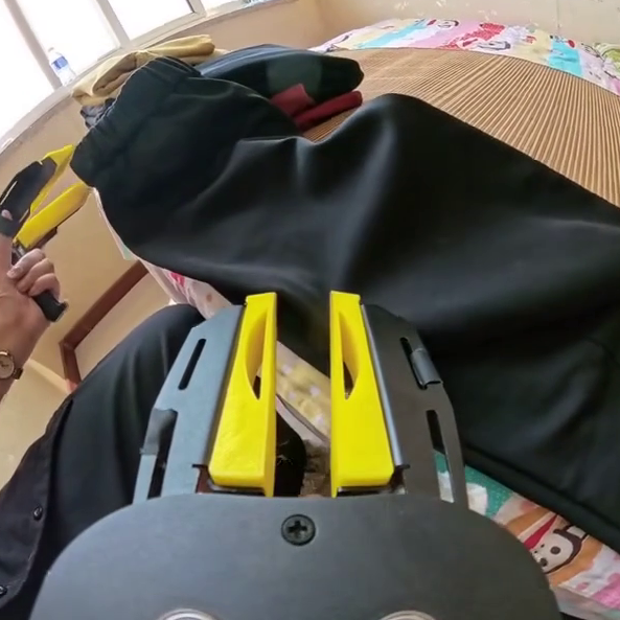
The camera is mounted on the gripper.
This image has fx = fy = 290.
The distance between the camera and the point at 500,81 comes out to 0.45 m.
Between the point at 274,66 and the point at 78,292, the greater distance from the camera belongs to the point at 78,292.
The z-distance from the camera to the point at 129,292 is 1.66 m.
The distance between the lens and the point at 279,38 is 1.34 m.
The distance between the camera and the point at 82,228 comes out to 1.30 m.
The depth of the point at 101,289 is 1.56 m.
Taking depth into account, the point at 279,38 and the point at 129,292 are 1.88 m apart.
